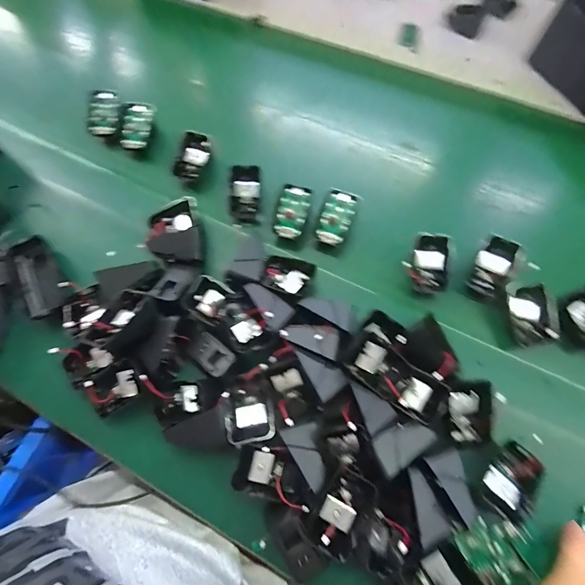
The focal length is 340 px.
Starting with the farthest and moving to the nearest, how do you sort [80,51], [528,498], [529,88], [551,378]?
[80,51]
[529,88]
[551,378]
[528,498]

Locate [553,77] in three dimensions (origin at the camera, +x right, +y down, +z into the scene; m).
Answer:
(0.438, -0.361, 0.571)

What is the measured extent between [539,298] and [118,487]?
542 millimetres

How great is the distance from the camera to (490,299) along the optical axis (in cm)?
40.9

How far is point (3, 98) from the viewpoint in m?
0.748

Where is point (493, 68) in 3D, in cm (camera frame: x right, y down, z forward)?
(35.2, -39.4, 59.7)

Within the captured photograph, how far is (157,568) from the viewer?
11.69 inches

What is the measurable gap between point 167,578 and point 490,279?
1.473 feet

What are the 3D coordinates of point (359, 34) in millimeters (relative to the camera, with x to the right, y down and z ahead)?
(128, -490, 644)

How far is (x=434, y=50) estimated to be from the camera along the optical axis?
606 millimetres

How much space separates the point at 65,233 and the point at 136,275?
14.7 centimetres

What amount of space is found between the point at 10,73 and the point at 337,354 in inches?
36.34

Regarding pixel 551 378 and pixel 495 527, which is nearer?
pixel 495 527

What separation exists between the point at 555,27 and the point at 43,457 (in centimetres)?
97.4

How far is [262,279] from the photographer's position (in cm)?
40.0

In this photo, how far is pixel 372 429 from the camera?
32.4 cm

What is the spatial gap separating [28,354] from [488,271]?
0.562 meters

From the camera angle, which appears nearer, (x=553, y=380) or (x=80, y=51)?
(x=553, y=380)

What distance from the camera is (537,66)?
1.883 ft

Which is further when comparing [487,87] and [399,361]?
[487,87]

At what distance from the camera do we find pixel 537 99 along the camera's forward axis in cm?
57.9

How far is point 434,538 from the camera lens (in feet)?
0.970

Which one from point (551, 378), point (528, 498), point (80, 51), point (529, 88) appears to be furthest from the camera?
point (80, 51)
